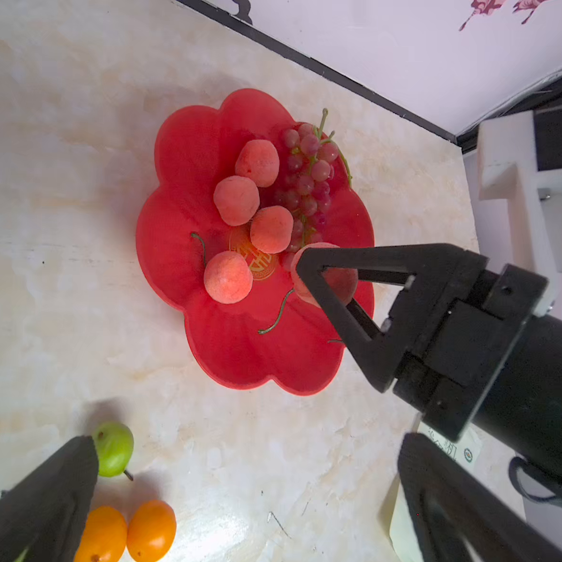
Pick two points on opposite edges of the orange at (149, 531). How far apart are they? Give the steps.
True span ≈ 3.1 cm
Edges: (128, 529), (174, 535)
Span in the image = sqrt((174 - 128)^2 + (535 - 529)^2) = 46 px
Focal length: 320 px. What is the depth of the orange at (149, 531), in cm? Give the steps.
Distance from the camera = focal length * true span / span in the image = 320 * 3.1 / 46 = 21.6 cm
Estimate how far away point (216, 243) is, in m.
0.30
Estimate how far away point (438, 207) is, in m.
0.55
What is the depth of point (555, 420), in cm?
12.0
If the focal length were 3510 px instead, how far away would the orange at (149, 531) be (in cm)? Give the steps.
Distance from the camera = focal length * true span / span in the image = 3510 * 3.1 / 46 = 236.5 cm
